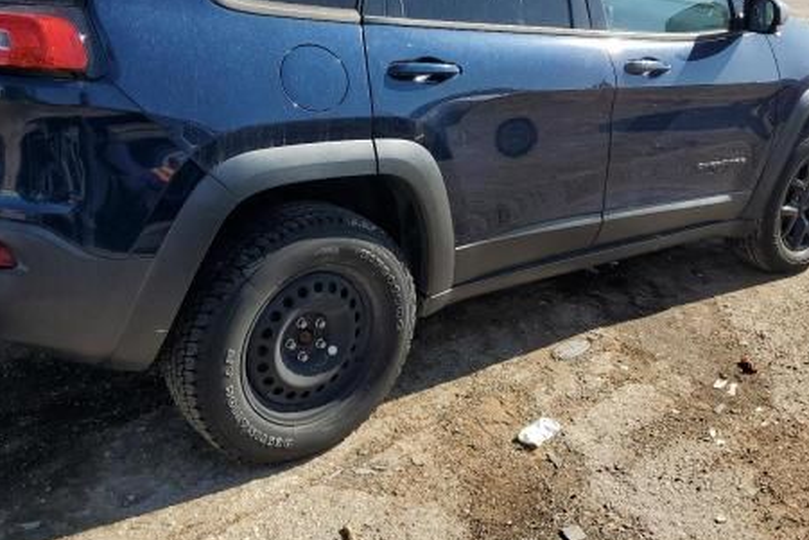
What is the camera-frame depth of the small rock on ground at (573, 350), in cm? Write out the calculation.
Opposite edges: (552, 357), (590, 342)
Real size parallel to the image plane ~ 16.9 cm
Size in pixels = sqrt((590 - 552)**2 + (357 - 342)**2) = 41 px
Focal length ~ 890 px
Distance = focal length * real size / size in pixels = 890 * 16.9 / 41 = 366.9 cm
